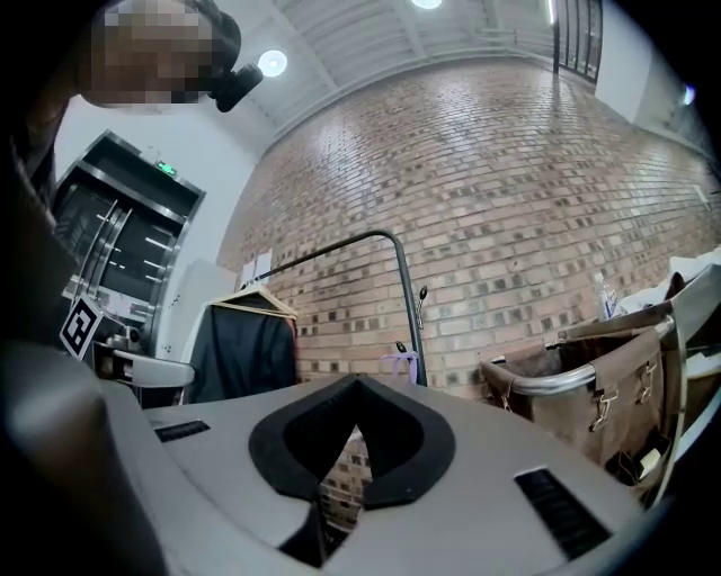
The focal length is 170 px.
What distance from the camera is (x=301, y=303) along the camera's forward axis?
37.69 inches

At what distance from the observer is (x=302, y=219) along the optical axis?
3.993 ft

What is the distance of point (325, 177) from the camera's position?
129.9 cm

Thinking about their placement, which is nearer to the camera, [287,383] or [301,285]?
[287,383]

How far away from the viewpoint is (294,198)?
140.8 cm

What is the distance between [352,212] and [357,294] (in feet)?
1.755

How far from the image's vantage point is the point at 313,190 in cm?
129.9

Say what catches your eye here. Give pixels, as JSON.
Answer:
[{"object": "backpack", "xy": [403, 362]}]

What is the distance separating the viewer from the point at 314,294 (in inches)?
36.61

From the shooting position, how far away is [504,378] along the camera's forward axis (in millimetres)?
236

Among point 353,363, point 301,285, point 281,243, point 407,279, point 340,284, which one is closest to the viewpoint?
point 407,279

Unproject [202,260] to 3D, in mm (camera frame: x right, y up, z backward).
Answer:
(-1397, 235, -1186)

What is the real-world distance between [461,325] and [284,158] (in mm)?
2982

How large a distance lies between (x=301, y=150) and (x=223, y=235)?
171.4cm

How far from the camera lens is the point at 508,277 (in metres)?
0.537

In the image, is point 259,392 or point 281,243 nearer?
point 259,392

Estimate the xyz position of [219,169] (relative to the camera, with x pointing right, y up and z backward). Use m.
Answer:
(-2.497, 2.086, -2.148)

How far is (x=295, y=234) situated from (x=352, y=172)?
63.4 centimetres
